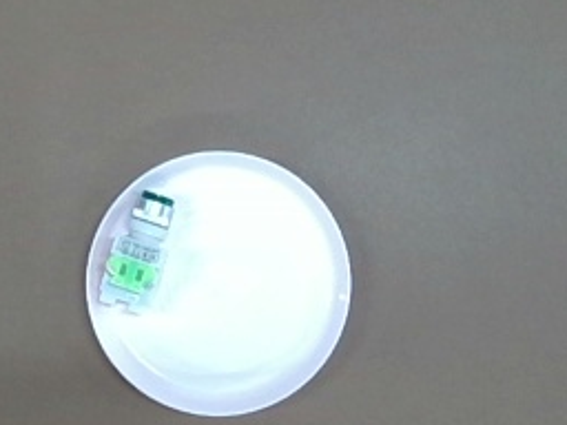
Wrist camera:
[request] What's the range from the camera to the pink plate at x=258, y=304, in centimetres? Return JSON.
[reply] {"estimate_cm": 61.1}
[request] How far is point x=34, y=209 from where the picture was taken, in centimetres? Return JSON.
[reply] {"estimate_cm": 60.5}
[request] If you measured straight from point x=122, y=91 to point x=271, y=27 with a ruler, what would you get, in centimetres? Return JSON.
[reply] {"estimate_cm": 11.3}
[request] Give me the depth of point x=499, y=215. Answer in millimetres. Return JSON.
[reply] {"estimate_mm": 629}
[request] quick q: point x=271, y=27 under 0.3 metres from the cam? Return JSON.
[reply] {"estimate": false}
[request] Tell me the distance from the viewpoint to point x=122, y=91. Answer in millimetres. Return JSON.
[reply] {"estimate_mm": 614}
